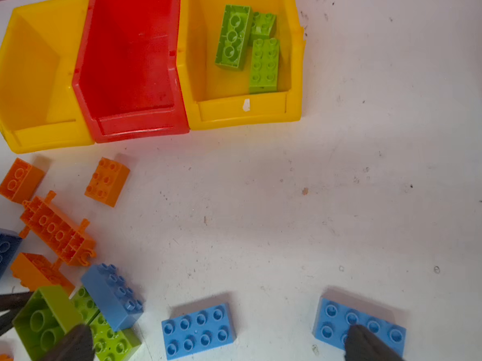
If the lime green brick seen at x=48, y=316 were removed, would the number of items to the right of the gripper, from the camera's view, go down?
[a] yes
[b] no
b
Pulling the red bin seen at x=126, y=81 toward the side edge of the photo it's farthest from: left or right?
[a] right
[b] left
a
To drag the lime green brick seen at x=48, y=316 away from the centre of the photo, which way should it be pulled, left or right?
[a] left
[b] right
a
